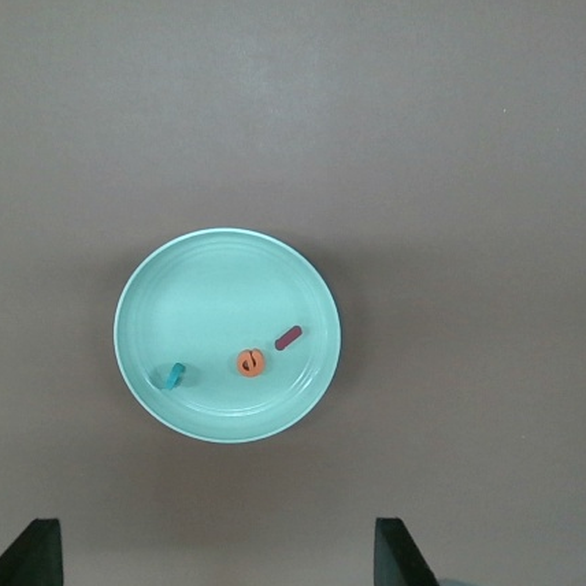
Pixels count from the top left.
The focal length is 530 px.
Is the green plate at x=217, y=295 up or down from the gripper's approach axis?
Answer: up
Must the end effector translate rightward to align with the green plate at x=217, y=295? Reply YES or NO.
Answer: NO
